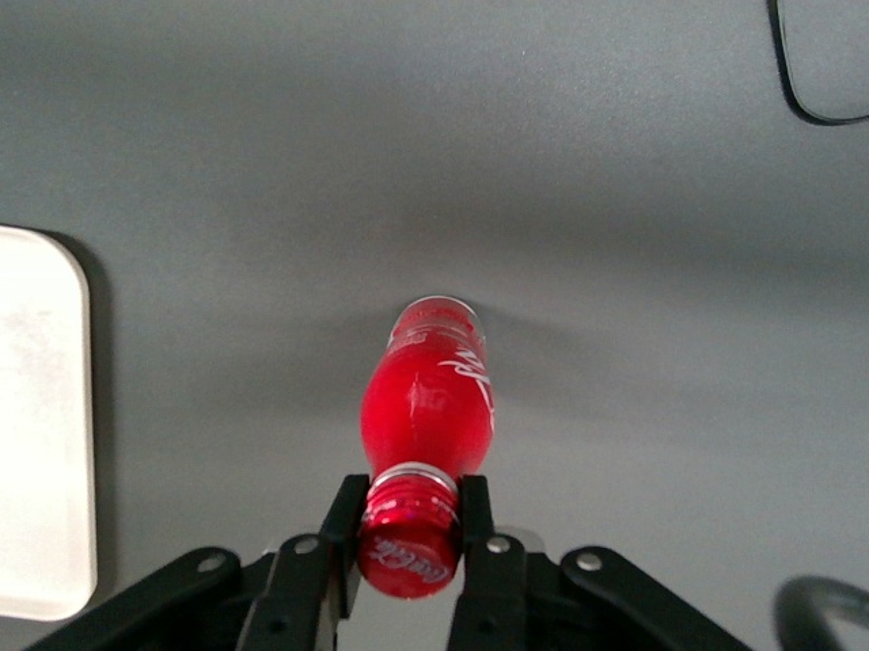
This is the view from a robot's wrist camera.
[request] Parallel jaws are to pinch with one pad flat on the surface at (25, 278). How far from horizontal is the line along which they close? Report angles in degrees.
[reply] 89 degrees
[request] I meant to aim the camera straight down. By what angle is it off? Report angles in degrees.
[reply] 14 degrees
